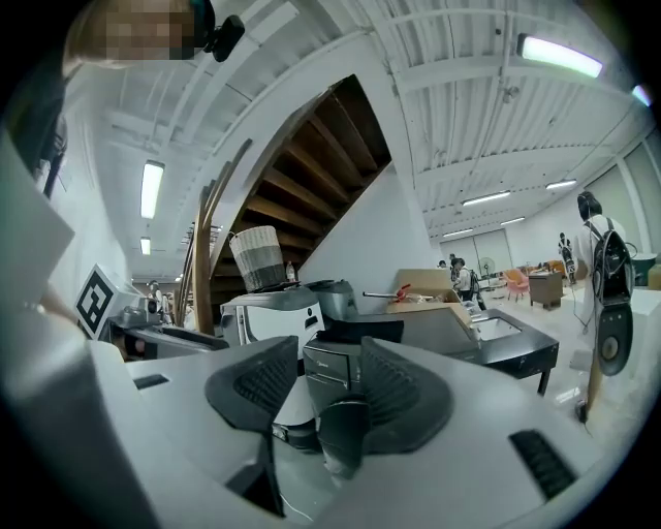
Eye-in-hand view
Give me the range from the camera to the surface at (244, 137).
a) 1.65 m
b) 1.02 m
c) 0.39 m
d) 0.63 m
b
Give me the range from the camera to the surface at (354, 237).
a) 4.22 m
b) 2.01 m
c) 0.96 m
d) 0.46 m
b
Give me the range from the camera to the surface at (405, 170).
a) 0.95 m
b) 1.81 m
b
